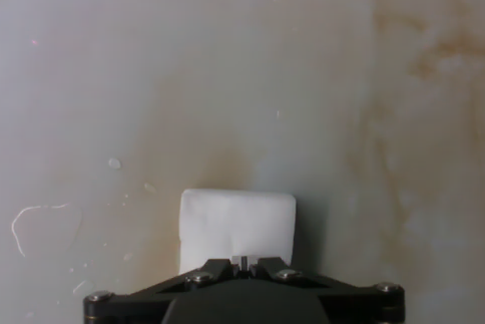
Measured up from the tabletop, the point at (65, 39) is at 0 millimetres.
